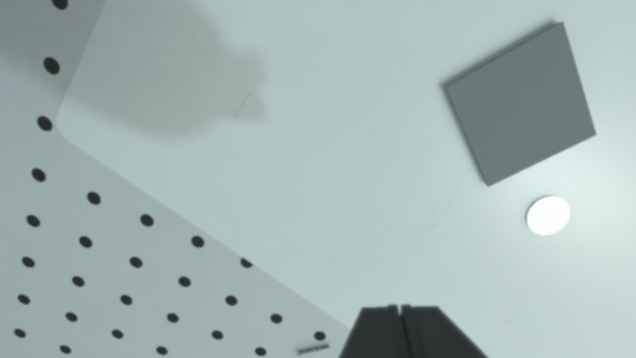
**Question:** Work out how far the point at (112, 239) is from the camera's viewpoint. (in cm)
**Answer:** 25.1cm

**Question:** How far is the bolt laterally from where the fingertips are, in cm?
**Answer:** left: 3.9cm

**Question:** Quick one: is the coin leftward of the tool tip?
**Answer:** no

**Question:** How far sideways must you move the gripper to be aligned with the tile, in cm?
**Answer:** right: 8.3cm

